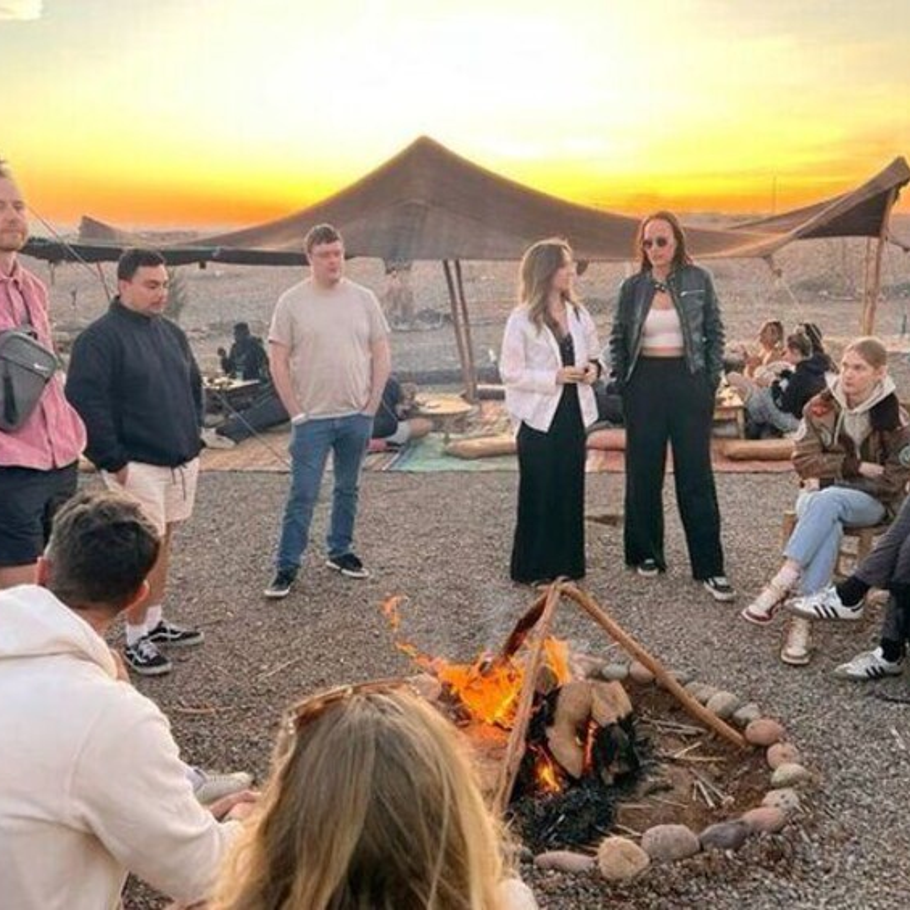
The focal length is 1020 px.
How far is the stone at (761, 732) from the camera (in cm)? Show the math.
Edges: (742, 732), (785, 732)
True size ≈ 15.5 cm
Size in the image = 785 - 742 = 43 px
Distance from the camera = focal length * true size / size in the image = 1020 * 15.5 / 43 = 367.7 cm
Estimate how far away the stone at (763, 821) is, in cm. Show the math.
Edges: (739, 819), (787, 819)
True size ≈ 14.8 cm
Size in the image = 787 - 739 = 48 px
Distance from the camera = focal length * true size / size in the image = 1020 * 14.8 / 48 = 314.5 cm
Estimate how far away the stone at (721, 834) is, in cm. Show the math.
Edges: (699, 841), (750, 831)
True size ≈ 15.9 cm
Size in the image = sqrt((750 - 699)^2 + (841 - 831)^2) = 52 px
Distance from the camera = focal length * true size / size in the image = 1020 * 15.9 / 52 = 311.9 cm
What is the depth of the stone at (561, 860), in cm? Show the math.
Edges: (533, 859), (596, 865)
True size ≈ 18.4 cm
Size in the image = sqrt((596 - 533)^2 + (865 - 859)^2) = 63 px
Distance from the camera = focal length * true size / size in the image = 1020 * 18.4 / 63 = 297.9 cm
